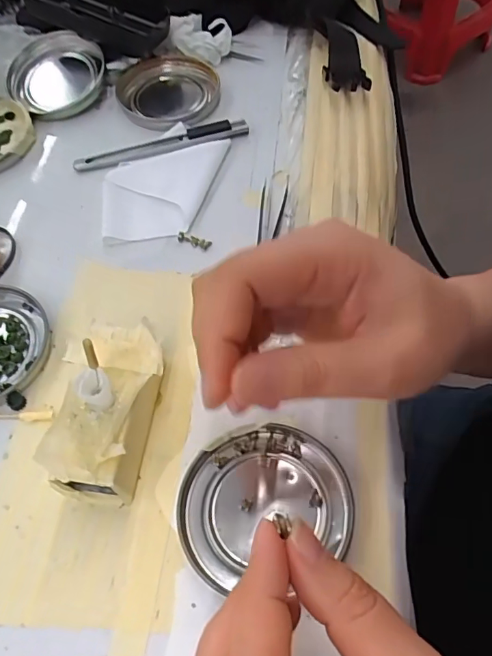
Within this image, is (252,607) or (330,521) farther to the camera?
(330,521)

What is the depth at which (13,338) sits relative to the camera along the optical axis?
28.0 cm

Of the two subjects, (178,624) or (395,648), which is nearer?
(395,648)

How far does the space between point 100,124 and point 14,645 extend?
34.2 centimetres

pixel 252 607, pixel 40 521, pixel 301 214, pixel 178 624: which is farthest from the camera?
pixel 301 214

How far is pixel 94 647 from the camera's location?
19.6 centimetres

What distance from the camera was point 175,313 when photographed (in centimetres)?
28.4

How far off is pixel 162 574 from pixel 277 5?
1.469 feet

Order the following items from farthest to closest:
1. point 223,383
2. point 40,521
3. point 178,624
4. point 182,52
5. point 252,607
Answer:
point 182,52, point 40,521, point 178,624, point 223,383, point 252,607

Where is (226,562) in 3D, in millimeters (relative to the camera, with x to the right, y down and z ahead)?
(-9, 107, 209)

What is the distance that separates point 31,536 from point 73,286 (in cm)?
14.4

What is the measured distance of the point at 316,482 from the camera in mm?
225

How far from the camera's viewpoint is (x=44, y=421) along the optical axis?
25.1 cm

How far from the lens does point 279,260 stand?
0.155 m

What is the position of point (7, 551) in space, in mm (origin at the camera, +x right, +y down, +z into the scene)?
(-112, 105, 220)

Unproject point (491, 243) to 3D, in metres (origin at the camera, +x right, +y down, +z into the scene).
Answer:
(0.897, -0.302, 1.734)

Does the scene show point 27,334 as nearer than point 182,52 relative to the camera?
Yes

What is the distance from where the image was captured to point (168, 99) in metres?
0.407

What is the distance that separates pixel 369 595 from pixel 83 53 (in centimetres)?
43.5

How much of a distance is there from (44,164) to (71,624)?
302 mm

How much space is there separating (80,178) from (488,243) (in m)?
1.717

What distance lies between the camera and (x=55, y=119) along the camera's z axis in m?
0.381

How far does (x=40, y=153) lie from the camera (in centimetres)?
36.5
